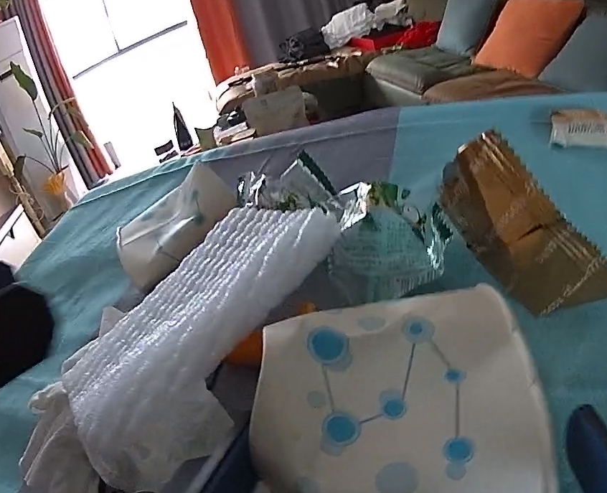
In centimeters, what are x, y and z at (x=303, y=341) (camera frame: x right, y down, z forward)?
(0.0, 2.5, 11.4)

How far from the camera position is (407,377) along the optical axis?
0.101 m

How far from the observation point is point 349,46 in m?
2.686

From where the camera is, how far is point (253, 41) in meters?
3.386

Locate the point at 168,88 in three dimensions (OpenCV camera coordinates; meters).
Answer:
(-1.255, -1.402, 3.657)

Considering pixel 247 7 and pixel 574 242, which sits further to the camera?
pixel 247 7

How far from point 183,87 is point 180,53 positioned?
317mm

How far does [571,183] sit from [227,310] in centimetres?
20.4

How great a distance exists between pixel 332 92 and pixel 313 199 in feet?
7.443

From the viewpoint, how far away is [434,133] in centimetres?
31.6

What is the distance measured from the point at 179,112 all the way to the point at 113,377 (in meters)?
1.736

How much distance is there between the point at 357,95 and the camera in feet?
7.743

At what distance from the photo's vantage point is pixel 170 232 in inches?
9.68

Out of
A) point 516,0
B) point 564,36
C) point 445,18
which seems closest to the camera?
point 564,36

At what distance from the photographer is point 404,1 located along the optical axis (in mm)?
2686

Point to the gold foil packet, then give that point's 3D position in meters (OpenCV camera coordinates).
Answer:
[526, 241], at (0.073, -0.003, 0.134)

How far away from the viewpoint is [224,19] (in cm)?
323.6

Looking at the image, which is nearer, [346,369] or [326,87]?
[346,369]
